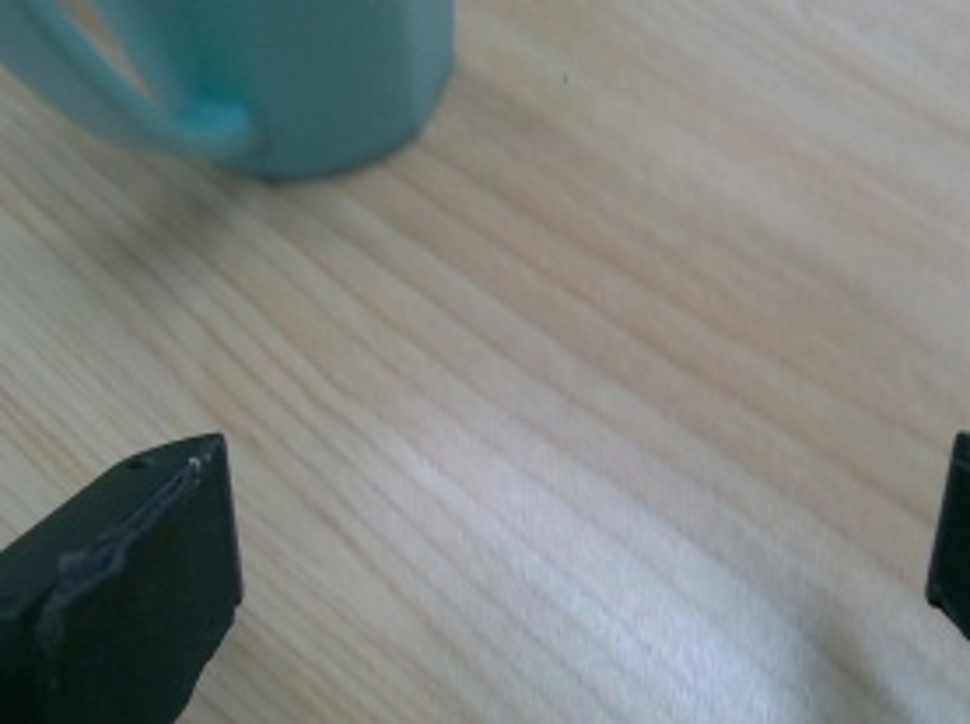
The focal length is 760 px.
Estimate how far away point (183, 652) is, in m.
0.076
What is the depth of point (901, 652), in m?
0.116
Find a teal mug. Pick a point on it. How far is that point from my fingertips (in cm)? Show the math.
Where the fingertips would meet: pixel (577, 463), depth ≈ 11.2 cm
Teal mug: pixel (288, 89), depth ≈ 16.0 cm
Forward = object depth - fingertip depth = 16.0 - 11.2 = 4.8 cm
Right of the fingertips ≈ -5.7 cm
Down from the fingertips ≈ -7.6 cm
Total distance = sqrt(forward^2 + right^2 + down^2) = sqrt(4.8^2 + (-5.7)^2 + (-7.6)^2) = 10.6 cm
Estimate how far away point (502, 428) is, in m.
0.140
